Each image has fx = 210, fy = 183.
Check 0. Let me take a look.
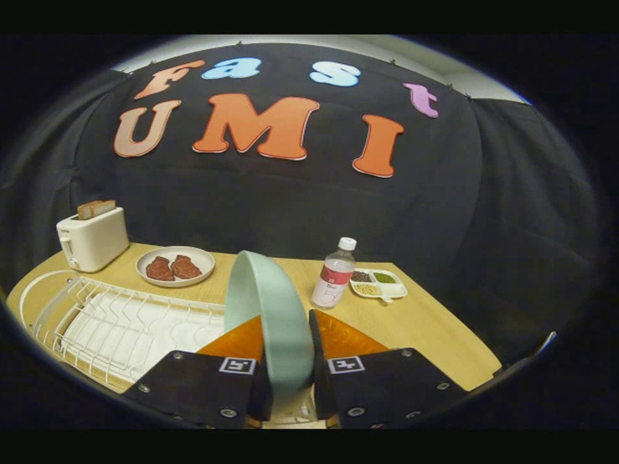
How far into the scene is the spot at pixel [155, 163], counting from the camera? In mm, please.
around 483 millimetres
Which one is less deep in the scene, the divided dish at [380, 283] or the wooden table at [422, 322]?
the wooden table
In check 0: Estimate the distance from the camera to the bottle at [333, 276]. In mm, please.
around 382 millimetres
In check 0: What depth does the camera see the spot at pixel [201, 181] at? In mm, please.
around 537 millimetres
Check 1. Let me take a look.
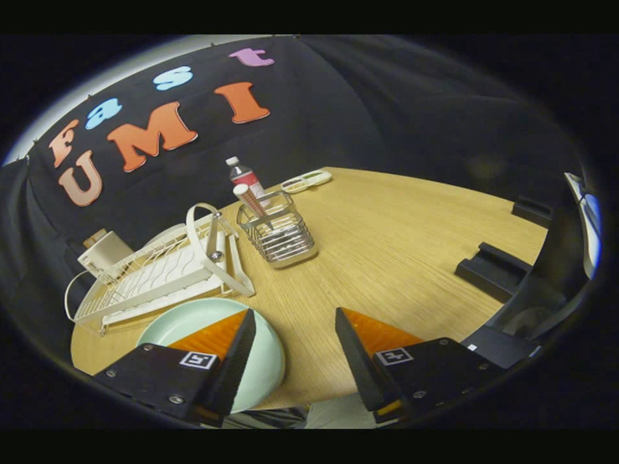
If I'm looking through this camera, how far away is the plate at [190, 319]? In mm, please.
around 216 millimetres
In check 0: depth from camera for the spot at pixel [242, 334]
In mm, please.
around 96 millimetres
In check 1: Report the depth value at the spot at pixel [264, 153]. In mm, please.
around 742 millimetres
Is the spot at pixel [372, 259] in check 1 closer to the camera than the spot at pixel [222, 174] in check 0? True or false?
true
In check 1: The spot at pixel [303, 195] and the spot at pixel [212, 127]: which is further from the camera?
the spot at pixel [212, 127]
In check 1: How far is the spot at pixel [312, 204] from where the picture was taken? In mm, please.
around 457 millimetres
